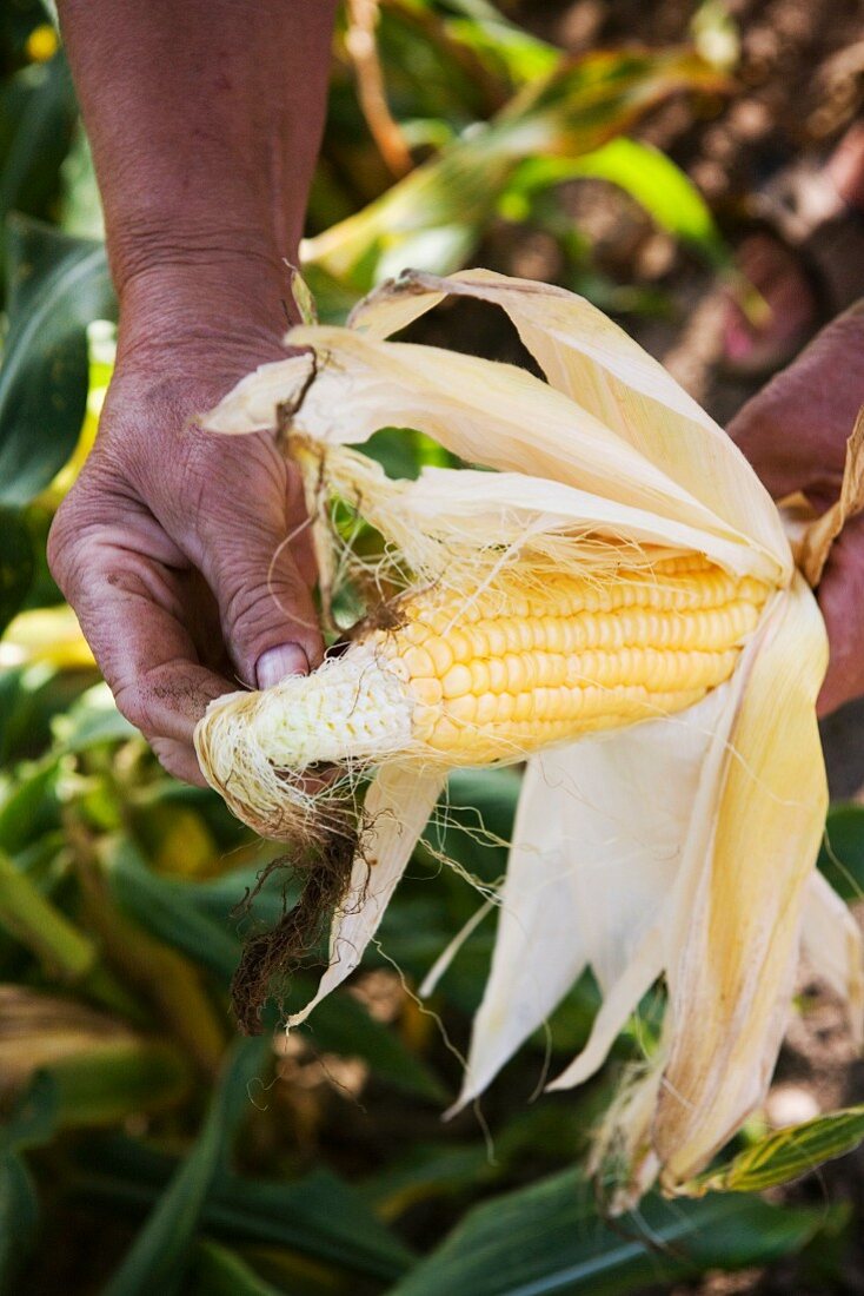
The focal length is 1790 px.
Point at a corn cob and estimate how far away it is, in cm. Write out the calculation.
Location: (502, 672)
Edges: (203, 746), (762, 601)
Apparent size = √((762 − 203)² + (746 − 601)²) = 577 px
Physical size ≈ 16.0 cm
Distance = focal length × physical size ÷ apparent size = 1790 × 16.0 ÷ 577 = 49.6 cm
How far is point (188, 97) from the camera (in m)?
0.607
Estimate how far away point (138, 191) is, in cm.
59.9
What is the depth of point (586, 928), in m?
0.631
